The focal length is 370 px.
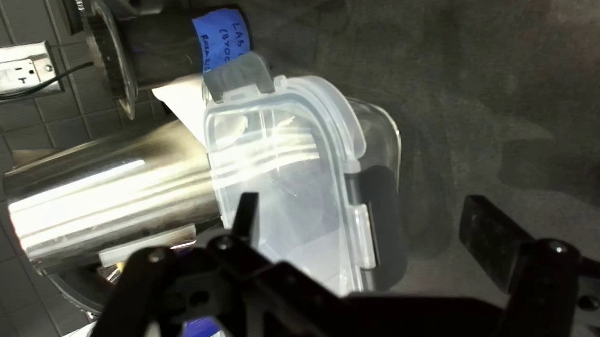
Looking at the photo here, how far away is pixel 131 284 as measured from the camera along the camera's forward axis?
3.66 inches

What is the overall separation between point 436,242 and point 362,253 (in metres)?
0.080

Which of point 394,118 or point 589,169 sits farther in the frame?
point 394,118

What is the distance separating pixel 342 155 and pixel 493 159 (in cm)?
7.8

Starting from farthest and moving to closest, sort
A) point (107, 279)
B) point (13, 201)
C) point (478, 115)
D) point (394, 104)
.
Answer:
1. point (107, 279)
2. point (13, 201)
3. point (394, 104)
4. point (478, 115)

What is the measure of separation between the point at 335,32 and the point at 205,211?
0.915 ft

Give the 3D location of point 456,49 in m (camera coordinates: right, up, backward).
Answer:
(0.077, 0.059, -0.183)

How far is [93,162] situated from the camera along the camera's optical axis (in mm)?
398

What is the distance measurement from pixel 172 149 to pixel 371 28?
28.4cm

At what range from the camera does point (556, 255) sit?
0.366 feet

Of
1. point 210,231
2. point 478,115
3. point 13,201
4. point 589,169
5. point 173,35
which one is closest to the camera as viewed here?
point 589,169

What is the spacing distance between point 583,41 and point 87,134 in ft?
1.928

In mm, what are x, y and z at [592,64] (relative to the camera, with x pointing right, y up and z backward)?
(110, 39, -140)

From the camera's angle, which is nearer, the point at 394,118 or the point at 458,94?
the point at 458,94

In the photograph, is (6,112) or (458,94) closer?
(458,94)

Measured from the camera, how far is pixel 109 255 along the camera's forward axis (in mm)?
399

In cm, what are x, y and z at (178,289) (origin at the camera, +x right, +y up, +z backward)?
(-3.5, -3.4, -10.4)

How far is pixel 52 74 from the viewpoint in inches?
19.13

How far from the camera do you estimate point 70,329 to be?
661 millimetres

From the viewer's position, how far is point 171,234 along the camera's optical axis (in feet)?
1.421

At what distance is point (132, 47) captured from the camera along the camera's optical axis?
287 mm

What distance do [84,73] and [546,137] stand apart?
0.551 m

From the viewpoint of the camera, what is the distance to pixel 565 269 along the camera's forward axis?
0.339 ft
